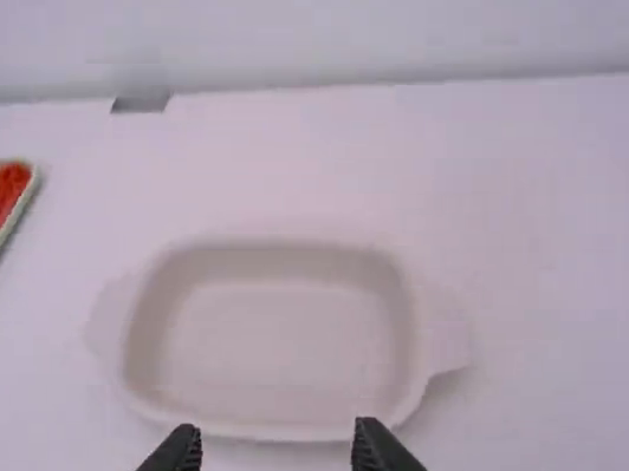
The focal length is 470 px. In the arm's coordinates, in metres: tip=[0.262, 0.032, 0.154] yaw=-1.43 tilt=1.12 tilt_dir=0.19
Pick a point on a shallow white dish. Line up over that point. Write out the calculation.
Shallow white dish: pixel (270, 339)
Going straight down, the gripper lands: below the image
Gap right in the image ≈ -0.025 m
Gap up in the image ≈ 0.138 m
Image right, in the arm's axes = (cos(yaw), sin(yaw)) = (cos(-1.43), sin(-1.43)) = (0.140, -0.990)
Image up, in the arm's axes = (-sin(yaw), cos(yaw)) = (0.990, 0.140)
Move = gap right × image right + gap up × image up = -0.025 × (0.140, -0.990) + 0.138 × (0.990, 0.140) = (0.133, 0.044) m
New position = tip + move = (0.262, 0.032) + (0.133, 0.044) = (0.395, 0.076) m
Length of the move = √(0.133² + 0.044²) = 0.140 m
Already lined up (within 0.02 m)? 0.140 ≥ 0.02, so no
